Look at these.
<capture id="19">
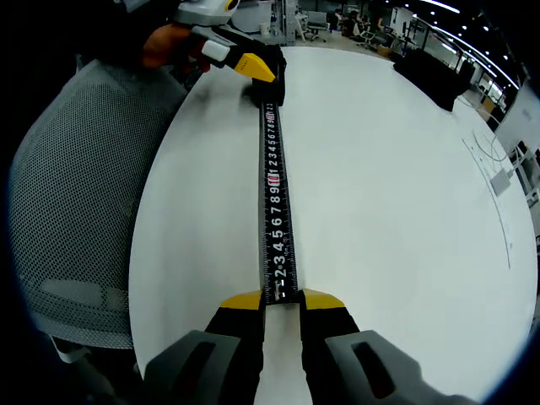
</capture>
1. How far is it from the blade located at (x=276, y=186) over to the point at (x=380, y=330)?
6.2 inches
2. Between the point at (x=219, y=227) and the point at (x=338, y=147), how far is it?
6.0 inches
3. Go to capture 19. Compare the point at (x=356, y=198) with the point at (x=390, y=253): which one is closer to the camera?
the point at (x=390, y=253)
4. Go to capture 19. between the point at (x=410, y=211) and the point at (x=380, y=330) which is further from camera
the point at (x=410, y=211)
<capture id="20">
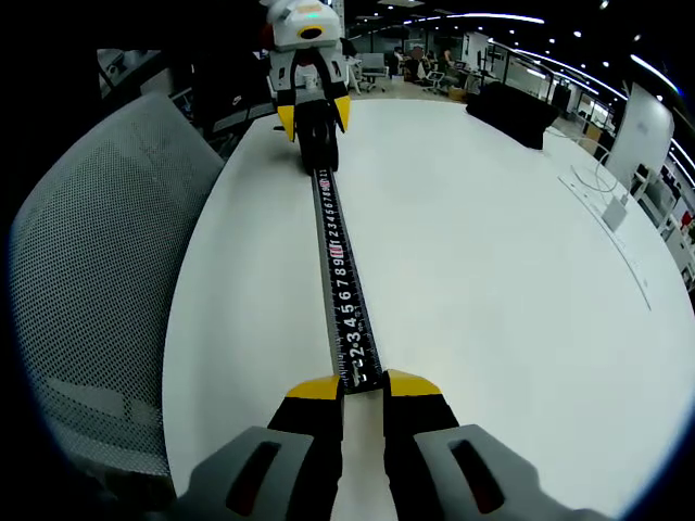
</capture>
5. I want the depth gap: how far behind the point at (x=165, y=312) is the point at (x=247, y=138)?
8.5 inches
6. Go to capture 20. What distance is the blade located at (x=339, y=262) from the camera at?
6.8 inches
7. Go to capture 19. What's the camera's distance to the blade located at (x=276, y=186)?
6.1 inches
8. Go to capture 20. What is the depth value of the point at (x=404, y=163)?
11.0 inches
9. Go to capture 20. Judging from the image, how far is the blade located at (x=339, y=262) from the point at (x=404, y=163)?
7.4 inches
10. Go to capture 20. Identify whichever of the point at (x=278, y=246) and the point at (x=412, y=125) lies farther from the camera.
the point at (x=412, y=125)
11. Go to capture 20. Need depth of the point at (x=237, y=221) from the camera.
8.8 inches
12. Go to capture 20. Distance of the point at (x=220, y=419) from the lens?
4.3 inches
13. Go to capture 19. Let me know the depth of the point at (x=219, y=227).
6.0 inches
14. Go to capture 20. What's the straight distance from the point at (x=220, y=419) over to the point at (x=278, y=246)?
5.9 inches
